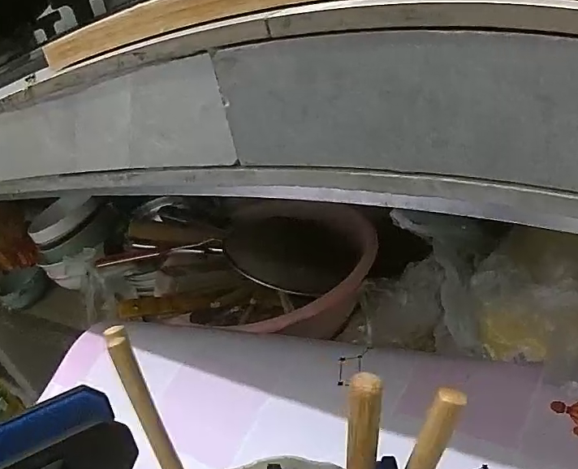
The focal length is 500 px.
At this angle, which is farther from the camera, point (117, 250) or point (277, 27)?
point (117, 250)

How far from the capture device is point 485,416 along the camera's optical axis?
1.096ft

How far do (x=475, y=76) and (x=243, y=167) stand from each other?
116 millimetres

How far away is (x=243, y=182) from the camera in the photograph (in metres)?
0.238

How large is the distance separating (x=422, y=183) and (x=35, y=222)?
83.9 centimetres

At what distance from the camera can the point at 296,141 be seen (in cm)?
20.8

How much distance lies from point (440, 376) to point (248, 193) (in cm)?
22.7

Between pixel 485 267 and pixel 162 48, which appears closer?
pixel 162 48

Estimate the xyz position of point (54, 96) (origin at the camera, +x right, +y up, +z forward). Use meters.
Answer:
(-0.140, 0.090, 0.272)

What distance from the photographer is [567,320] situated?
33.8 centimetres

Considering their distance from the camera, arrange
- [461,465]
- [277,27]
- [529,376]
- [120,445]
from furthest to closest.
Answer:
[529,376], [461,465], [277,27], [120,445]

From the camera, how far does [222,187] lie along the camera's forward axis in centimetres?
25.2

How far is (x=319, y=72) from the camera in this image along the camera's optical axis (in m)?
0.186

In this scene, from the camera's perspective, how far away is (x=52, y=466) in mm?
101

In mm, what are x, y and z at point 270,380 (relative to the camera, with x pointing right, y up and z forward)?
(-16, -123, 409)

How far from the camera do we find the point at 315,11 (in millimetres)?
172

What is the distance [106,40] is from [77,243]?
606 millimetres

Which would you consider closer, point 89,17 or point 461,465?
point 461,465

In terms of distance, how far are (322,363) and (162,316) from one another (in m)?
0.234

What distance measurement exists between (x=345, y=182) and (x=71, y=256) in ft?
2.233

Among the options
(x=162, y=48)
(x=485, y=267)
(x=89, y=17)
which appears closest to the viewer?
(x=162, y=48)

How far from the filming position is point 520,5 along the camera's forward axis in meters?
0.134

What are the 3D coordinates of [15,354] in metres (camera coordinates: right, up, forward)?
(-0.657, -0.247, 1.040)
